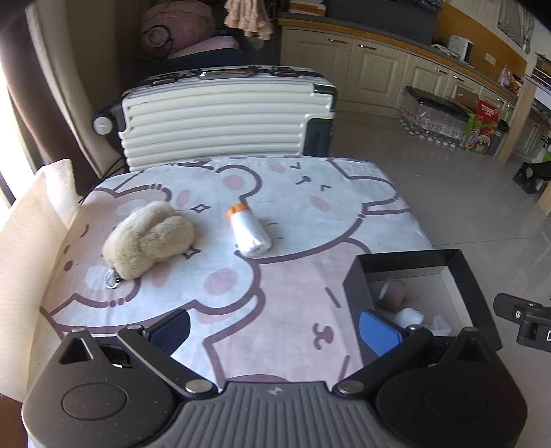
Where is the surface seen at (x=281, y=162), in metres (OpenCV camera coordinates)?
(0.015, -0.196, 0.539)

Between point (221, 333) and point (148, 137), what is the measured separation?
0.437m

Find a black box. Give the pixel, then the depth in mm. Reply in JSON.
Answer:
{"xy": [406, 257], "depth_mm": 330}

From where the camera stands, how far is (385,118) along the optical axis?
1.285 metres

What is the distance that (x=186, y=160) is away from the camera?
20.90 inches

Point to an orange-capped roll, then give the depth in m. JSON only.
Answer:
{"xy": [249, 230], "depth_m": 0.371}

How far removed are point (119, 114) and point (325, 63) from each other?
1098mm

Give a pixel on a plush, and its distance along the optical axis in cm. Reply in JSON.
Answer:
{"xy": [150, 240], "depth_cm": 32.6}

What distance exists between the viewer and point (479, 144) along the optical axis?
3.798 ft

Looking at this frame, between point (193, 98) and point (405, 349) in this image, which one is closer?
point (405, 349)

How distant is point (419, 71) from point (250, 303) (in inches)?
62.37

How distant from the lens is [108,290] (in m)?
0.336

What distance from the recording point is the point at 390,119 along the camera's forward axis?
1283 millimetres

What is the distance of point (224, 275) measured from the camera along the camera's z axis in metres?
0.364

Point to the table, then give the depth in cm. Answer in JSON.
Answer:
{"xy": [293, 276], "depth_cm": 36.8}

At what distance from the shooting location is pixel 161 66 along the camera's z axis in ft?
1.738

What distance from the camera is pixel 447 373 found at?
0.058m

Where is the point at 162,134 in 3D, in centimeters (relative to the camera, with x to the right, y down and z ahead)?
(-24.1, -25.0, 47.2)

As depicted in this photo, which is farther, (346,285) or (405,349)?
(346,285)

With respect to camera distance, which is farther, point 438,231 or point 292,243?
point 438,231

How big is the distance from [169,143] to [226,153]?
0.131 meters
